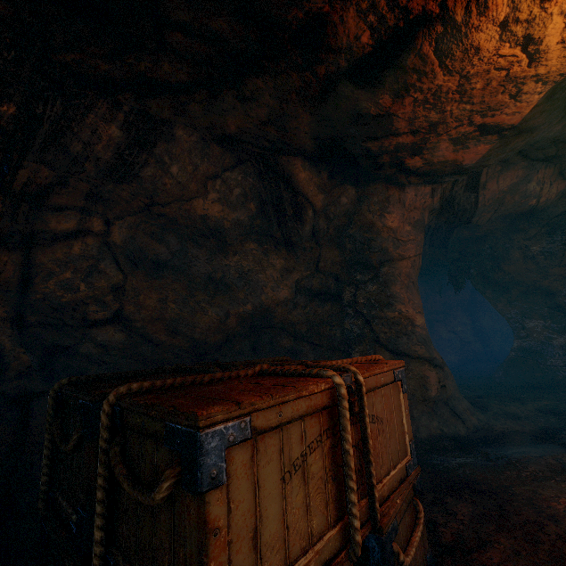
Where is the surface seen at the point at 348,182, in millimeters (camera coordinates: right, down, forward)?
(1377, -2099, 5946)

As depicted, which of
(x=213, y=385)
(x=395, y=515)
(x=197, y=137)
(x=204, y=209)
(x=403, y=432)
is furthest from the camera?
(x=204, y=209)

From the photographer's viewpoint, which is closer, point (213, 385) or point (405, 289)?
point (213, 385)

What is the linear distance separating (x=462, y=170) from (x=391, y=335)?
3384 mm

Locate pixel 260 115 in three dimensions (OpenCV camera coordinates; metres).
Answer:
(-0.32, -2.44, 4.16)

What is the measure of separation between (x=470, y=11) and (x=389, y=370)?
327 centimetres

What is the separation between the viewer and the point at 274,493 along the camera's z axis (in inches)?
49.1

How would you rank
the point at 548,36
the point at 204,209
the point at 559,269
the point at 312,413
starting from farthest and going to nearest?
the point at 559,269
the point at 204,209
the point at 548,36
the point at 312,413

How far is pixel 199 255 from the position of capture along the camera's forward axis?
5606 mm

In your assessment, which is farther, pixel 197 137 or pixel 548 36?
pixel 197 137

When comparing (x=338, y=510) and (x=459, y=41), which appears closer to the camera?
(x=338, y=510)

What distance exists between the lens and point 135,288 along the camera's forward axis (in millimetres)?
4567

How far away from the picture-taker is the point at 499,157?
494 centimetres

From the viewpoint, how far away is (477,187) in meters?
6.34

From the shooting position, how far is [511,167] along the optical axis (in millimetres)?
6003

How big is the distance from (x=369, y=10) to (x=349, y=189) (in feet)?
10.9

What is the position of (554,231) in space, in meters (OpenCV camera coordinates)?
(7.17, -1.36, 7.51)

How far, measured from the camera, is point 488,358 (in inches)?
568

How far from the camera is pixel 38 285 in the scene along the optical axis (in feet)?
13.2

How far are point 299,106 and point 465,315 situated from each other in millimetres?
15703

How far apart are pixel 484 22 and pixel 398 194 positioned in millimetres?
3304

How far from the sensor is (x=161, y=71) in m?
3.42

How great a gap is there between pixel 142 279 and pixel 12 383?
207 cm
